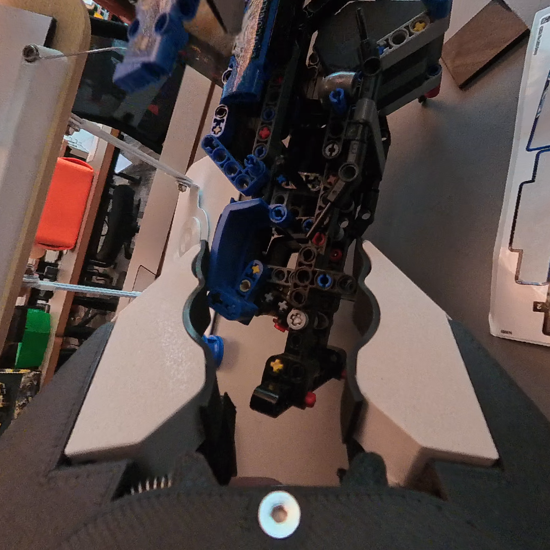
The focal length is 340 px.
The spot at <159, 308> to the spot at <266, 332>, how far?
[A] 0.330m [B] 0.161m [C] 0.079m
=> B
What's the distance between the spot at <260, 196> and the spot at <313, 59>?
[A] 0.063m [B] 0.177m [C] 0.089m [D] 0.125m
=> A
Work out how far the spot at <266, 332> is from the camera's viewpoint.
[A] 0.141m [B] 0.252m
=> B
Is the spot at <273, 295> or is the spot at <115, 233> the farther one from the camera?
[A] the spot at <273, 295> [B] the spot at <115, 233>
=> B
In terms of distance from the camera, does the spot at <159, 308> exceed the spot at <260, 196>?
[A] Yes [B] No
=> B
Can you estimate how far the spot at <375, 280> is from the spot at <273, 295>?
[A] 0.029m [B] 0.048m
=> B
please estimate depth for the spot at <375, 280>
[A] 0.105m [B] 0.060m
=> A
